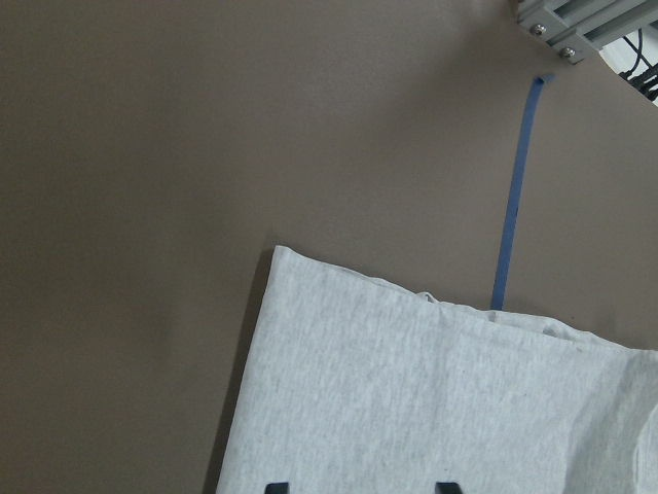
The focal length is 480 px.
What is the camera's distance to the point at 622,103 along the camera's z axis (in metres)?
0.40

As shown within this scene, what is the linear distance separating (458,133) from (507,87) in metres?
0.06

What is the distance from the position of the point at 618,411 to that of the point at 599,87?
250 mm

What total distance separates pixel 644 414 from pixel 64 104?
42.4 cm

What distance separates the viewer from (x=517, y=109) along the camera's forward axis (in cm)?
33.5

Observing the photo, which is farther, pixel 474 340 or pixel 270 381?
pixel 474 340

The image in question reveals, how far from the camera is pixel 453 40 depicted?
1.031 ft

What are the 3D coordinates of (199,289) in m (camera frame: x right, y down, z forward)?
(-0.059, 0.018, 0.220)

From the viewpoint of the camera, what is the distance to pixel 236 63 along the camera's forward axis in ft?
0.80

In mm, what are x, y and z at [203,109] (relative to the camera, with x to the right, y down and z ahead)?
(-61, -68, 231)

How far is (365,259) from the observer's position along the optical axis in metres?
0.26

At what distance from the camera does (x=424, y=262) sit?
0.28 m

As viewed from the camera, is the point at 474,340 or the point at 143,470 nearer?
the point at 143,470

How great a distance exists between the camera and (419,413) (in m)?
0.27

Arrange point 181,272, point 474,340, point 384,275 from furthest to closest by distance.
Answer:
1. point 474,340
2. point 384,275
3. point 181,272

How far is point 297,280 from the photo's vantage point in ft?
0.79

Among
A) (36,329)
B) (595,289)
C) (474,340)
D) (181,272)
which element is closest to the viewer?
(36,329)

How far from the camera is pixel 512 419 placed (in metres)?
0.30

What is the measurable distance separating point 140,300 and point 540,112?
0.977 feet

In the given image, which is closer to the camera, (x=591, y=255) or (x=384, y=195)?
(x=384, y=195)

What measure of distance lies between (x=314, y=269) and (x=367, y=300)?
1.42 inches

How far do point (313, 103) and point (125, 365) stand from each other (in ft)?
0.53

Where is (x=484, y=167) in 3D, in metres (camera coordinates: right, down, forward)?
(0.102, -0.054, 0.313)
